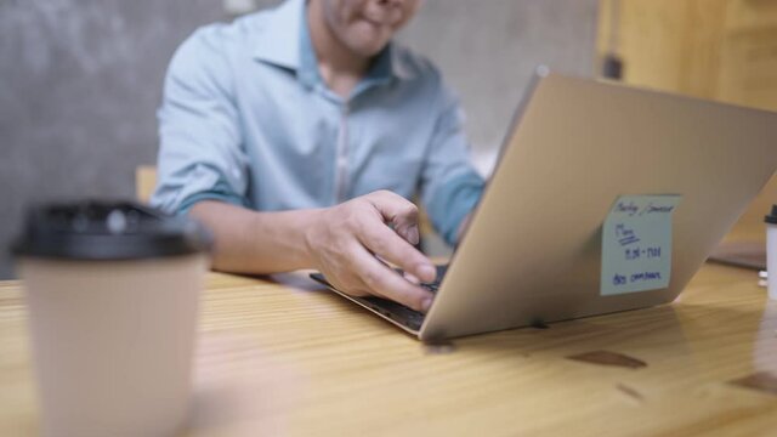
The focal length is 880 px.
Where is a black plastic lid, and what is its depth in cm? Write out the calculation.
Location: (108, 232)
Edges: (23, 232), (210, 237)
Apparent span = sqrt((210 - 23)^2 + (237 - 232)^2) = 187 px
Real span ≈ 9.0 cm
Depth = focal length * real span / apparent span = 880 * 9.0 / 187 = 42.4 cm
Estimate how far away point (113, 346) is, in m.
0.432
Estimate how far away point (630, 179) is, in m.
0.599
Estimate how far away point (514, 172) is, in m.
0.534
